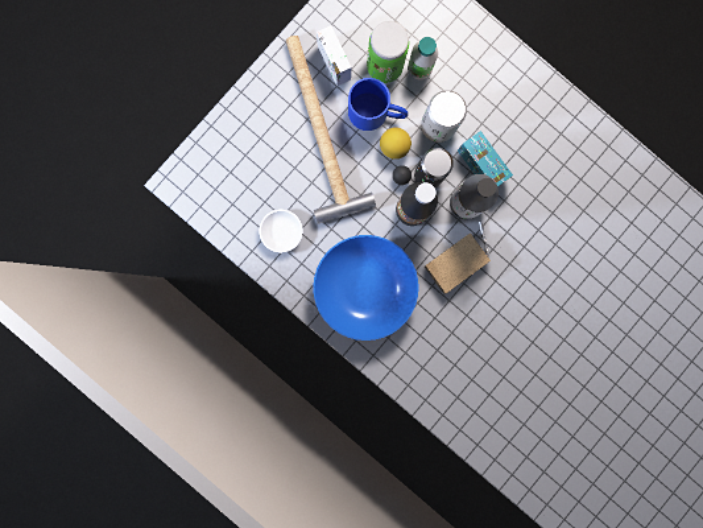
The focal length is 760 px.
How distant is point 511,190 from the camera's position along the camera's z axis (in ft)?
4.535

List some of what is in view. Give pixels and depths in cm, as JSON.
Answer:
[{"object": "bottle", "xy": [474, 197], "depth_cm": 121.4}, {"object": "bowl", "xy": [366, 287], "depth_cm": 136.8}, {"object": "box", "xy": [484, 159], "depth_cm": 131.9}, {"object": "ball", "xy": [395, 143], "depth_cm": 132.7}]

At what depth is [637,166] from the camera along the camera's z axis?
138.7 cm

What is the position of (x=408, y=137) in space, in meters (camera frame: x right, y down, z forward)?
(0.101, -0.223, 1.337)

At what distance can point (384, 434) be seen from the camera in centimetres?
211.5

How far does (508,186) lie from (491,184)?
0.212m

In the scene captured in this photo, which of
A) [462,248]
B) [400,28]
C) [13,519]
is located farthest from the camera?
[13,519]

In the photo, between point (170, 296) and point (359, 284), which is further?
point (170, 296)

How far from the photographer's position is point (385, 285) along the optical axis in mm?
1368

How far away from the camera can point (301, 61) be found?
136.2 centimetres

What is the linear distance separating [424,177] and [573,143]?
12.38 inches

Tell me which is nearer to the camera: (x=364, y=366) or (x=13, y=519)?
(x=364, y=366)

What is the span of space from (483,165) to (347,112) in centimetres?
26.9

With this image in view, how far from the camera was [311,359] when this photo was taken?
2.122 meters

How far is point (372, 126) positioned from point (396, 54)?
0.149 metres

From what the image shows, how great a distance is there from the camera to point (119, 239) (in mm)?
2129

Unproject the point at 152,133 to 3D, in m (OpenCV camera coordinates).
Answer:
(-0.560, -0.365, 2.143)

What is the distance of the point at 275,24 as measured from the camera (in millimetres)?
2160
